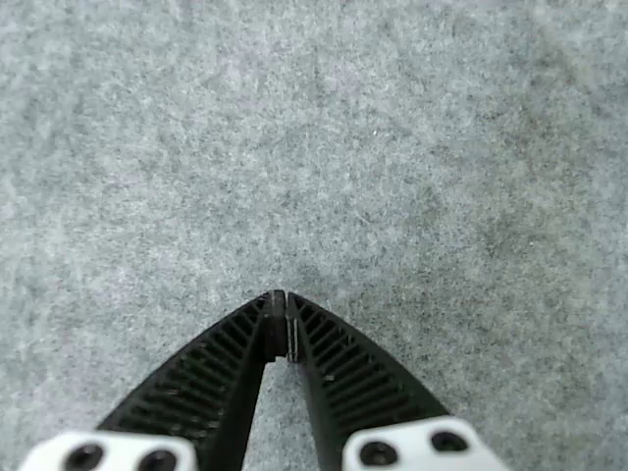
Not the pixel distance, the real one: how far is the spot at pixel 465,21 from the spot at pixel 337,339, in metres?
The 3D distance between the spot at pixel 465,21 and the spot at pixel 337,339 comes to 0.134 metres.
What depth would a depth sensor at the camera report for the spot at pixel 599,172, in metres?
From the viewpoint of this photo, the spot at pixel 599,172 is 0.162 metres away.
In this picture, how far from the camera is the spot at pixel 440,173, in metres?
The z-distance from the camera to the spot at pixel 440,173 is 0.166 metres.
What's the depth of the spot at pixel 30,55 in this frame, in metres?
The camera sees the spot at pixel 30,55 at a depth of 0.183 metres.
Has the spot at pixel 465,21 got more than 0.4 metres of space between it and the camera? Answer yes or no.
No.
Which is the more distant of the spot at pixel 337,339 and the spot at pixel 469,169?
Of the spot at pixel 337,339 and the spot at pixel 469,169, the camera is farther from the spot at pixel 469,169.
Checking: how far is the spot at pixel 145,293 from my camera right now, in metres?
From the lens, the spot at pixel 145,293 is about 0.170 metres away.
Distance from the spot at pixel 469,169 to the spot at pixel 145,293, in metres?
Going straight from the spot at pixel 145,293 to the spot at pixel 469,169 covers 0.130 metres.
